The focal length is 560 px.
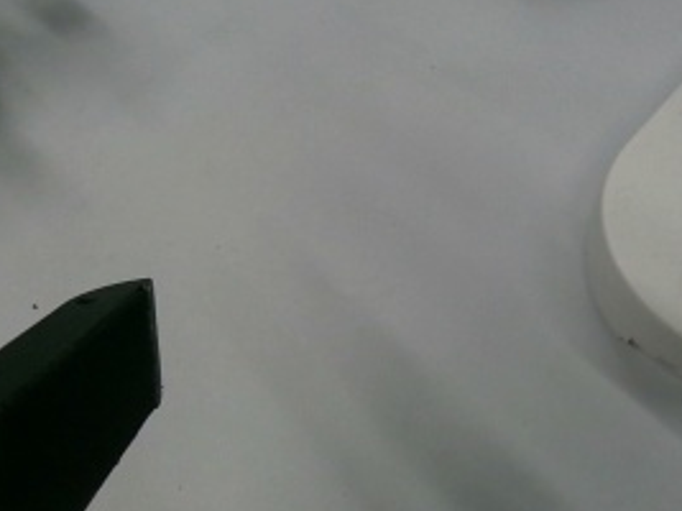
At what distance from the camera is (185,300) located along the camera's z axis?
22.2 centimetres

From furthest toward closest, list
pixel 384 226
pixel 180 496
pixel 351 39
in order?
pixel 351 39 > pixel 384 226 > pixel 180 496

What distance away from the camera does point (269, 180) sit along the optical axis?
24.2 centimetres

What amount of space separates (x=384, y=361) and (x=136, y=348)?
0.381ft

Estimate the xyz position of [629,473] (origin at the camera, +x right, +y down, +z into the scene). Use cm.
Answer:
(8.4, 6.4, 15.8)

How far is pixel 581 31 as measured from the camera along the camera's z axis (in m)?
0.245

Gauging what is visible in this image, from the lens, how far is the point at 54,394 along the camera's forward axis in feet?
0.225

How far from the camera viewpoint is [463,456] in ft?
0.561

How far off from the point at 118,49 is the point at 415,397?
25.4cm

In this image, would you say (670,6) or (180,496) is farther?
(670,6)

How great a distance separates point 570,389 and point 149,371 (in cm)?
13.4

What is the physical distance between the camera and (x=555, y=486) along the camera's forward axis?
0.161 metres

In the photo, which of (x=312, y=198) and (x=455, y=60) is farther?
(x=455, y=60)

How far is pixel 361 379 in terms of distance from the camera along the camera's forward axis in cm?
19.0

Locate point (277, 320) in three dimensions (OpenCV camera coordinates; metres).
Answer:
(-0.024, 0.024, 0.208)

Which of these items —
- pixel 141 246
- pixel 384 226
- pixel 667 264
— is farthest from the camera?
pixel 141 246

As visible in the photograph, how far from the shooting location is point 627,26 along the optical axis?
24.1 centimetres

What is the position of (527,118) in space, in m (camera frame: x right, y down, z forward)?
(0.078, -0.057, 0.228)

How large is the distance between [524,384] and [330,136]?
134mm

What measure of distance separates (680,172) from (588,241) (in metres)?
0.035

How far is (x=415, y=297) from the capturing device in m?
0.200

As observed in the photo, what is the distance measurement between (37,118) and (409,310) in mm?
229

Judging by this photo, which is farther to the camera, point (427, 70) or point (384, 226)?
point (427, 70)
